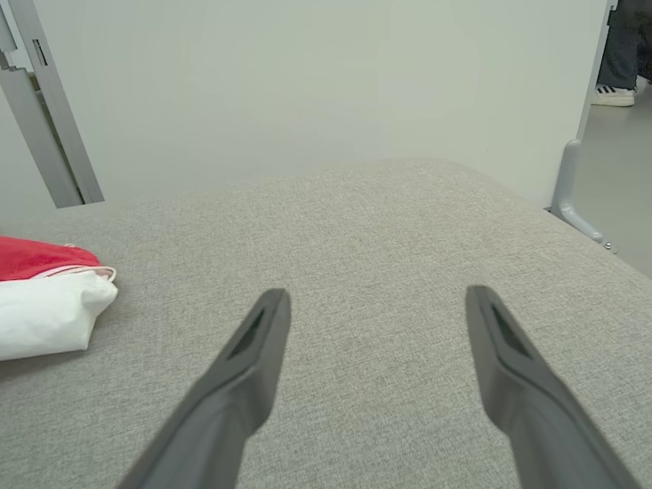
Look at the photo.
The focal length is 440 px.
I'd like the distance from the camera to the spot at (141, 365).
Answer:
25.9 cm
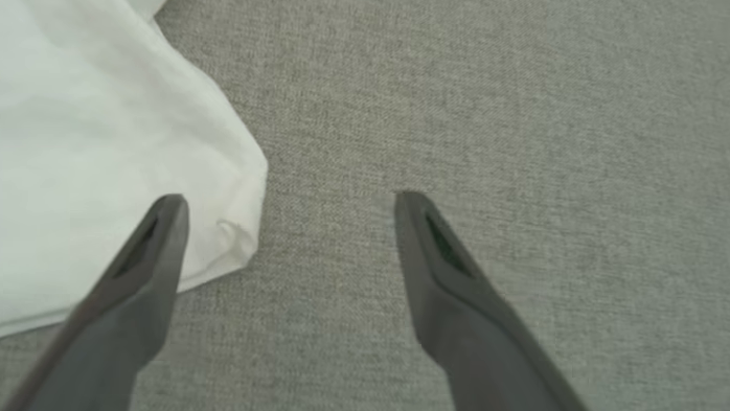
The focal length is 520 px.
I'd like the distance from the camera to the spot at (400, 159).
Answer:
15.8 cm
